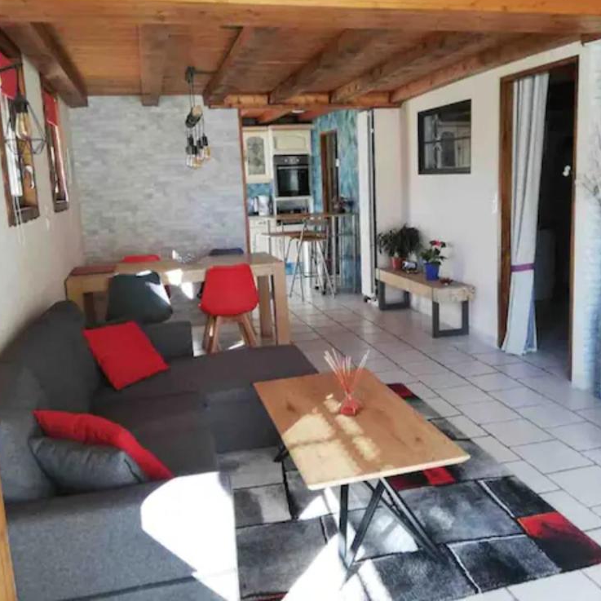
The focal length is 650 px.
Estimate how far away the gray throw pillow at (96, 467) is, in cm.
205.7
